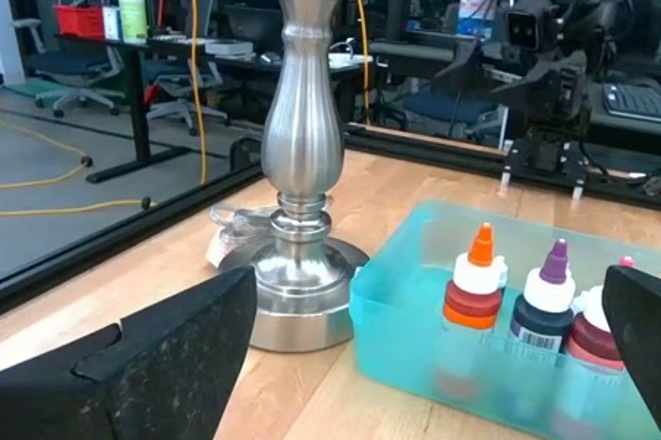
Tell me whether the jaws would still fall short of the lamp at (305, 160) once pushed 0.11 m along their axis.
yes
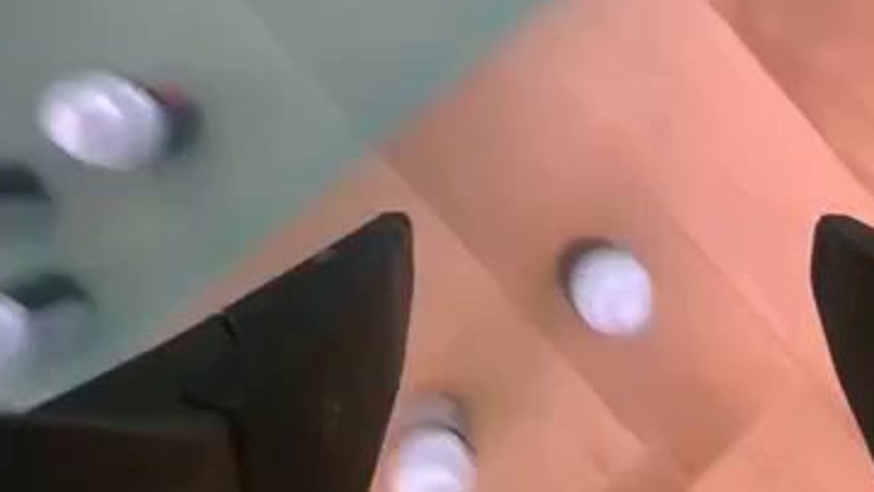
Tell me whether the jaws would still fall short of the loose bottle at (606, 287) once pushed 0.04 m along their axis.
yes
